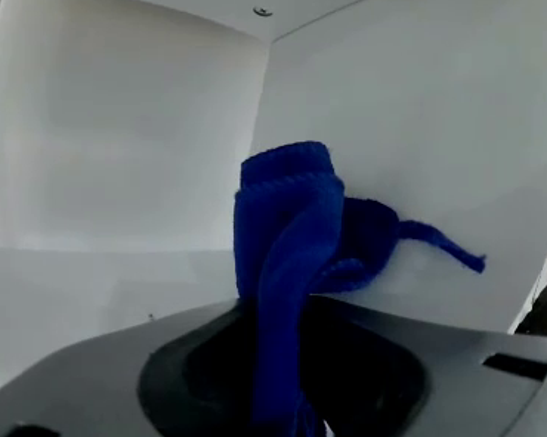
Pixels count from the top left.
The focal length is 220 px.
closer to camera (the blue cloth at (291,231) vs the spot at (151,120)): The blue cloth at (291,231)
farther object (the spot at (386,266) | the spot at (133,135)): The spot at (133,135)
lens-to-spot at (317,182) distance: 9.4 centimetres
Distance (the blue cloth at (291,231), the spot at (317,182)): 2.4 centimetres
